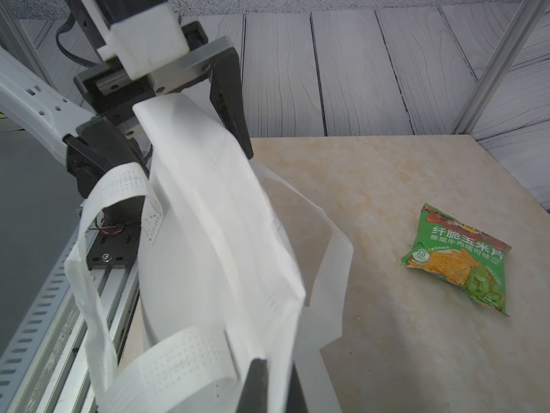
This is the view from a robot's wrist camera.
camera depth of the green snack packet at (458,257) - 34.7 centimeters
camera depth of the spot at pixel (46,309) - 31.7 centimeters
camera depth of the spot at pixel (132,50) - 12.3 centimeters
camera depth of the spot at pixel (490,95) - 61.2 centimeters
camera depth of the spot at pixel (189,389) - 9.8 centimeters
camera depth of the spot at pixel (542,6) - 50.7 centimeters
